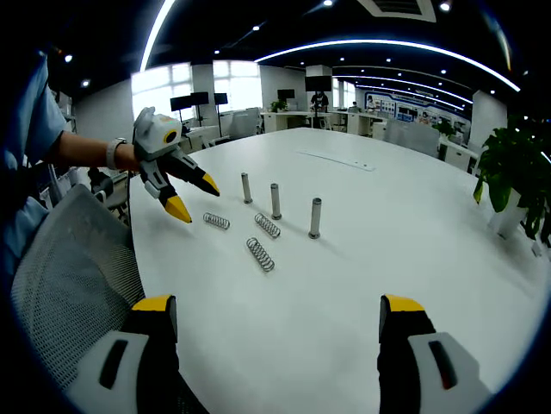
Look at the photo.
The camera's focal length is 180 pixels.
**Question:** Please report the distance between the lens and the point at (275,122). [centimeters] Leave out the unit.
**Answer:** 360.4

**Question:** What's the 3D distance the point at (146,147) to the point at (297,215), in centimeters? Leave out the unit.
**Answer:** 27.7

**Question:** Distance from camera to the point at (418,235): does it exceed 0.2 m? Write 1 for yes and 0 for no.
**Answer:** 1

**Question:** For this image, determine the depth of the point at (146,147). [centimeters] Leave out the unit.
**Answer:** 21.5

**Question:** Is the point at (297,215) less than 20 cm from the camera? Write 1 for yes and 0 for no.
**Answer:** 0

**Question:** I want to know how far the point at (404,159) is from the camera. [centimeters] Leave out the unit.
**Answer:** 60.3

